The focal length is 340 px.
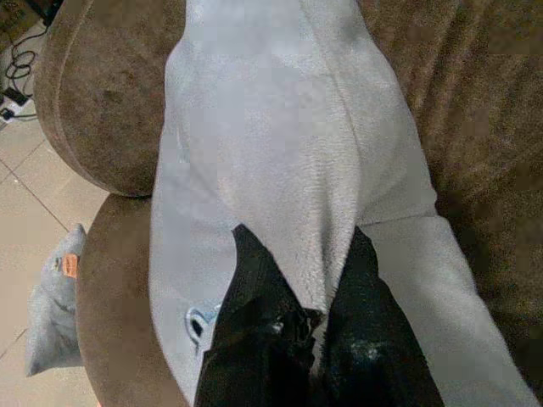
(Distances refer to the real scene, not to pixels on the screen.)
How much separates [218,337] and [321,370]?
2.0 cm

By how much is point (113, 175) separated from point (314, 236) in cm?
58.8

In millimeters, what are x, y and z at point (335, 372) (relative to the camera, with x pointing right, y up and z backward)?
(11, -30, -59)

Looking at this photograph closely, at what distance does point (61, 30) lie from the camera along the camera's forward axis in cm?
46.0

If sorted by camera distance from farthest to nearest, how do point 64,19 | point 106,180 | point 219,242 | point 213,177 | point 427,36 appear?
point 106,180
point 64,19
point 427,36
point 219,242
point 213,177

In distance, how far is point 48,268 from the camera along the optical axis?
733 millimetres

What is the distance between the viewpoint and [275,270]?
63 millimetres

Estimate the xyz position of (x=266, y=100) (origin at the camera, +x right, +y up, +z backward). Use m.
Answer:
(-0.001, 0.025, -0.086)

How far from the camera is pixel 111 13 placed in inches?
17.43

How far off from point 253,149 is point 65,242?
0.800 meters

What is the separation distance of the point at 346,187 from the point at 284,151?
0.051 feet

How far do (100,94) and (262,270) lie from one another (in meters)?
0.519

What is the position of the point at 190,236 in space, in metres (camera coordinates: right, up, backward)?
(-0.033, -0.015, -0.141)

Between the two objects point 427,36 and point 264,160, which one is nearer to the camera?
point 264,160

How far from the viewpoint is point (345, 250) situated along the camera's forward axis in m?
0.064

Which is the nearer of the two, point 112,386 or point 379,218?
point 379,218

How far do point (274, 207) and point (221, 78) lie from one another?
0.174 ft

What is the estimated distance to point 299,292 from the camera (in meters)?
0.062

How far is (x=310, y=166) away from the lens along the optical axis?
6.8cm

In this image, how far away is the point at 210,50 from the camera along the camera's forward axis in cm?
11.5

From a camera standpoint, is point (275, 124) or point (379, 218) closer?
point (275, 124)

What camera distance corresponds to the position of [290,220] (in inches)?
2.60

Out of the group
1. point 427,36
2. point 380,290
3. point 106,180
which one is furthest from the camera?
point 106,180
